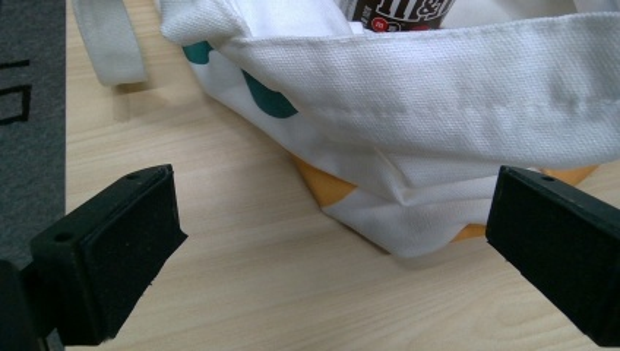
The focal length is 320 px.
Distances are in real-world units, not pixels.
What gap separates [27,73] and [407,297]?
1194mm

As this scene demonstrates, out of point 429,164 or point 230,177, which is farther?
point 230,177

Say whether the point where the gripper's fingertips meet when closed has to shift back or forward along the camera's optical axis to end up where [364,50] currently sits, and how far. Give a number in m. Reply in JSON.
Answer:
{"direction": "back", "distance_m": 0.019}

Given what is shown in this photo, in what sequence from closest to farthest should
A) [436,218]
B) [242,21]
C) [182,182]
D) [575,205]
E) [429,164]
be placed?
[575,205], [242,21], [429,164], [436,218], [182,182]

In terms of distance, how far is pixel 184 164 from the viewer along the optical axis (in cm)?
18.2

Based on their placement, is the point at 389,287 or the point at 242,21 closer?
the point at 242,21

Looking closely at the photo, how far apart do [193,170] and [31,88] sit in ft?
3.416

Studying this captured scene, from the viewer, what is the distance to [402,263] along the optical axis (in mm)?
169

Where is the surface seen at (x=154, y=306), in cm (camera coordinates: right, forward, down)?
(-7.7, 15.6, 6.4)

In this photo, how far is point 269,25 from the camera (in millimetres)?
135

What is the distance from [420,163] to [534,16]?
0.171 m

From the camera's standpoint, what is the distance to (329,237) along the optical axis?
172 millimetres

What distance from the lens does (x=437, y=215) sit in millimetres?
149

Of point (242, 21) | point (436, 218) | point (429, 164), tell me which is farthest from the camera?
point (436, 218)

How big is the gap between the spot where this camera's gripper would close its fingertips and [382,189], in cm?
3.5

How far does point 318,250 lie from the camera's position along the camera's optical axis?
16.9 centimetres

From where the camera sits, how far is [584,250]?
2.62 inches

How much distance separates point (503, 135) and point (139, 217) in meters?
0.105

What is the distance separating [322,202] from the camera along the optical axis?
0.555 ft

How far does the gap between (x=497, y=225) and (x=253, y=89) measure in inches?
4.63

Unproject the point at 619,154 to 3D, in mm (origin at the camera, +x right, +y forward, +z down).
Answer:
(92, 94, -6)

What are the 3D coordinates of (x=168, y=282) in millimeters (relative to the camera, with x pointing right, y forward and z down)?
(-71, 160, 54)

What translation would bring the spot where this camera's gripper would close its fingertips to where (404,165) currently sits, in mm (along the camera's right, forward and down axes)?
(27, 11, -6)

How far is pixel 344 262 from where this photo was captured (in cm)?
16.8

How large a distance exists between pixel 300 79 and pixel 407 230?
0.094 m

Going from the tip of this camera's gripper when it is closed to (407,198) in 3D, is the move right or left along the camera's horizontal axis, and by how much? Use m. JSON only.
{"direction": "right", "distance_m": 0.031}

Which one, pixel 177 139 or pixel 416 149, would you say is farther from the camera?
pixel 177 139
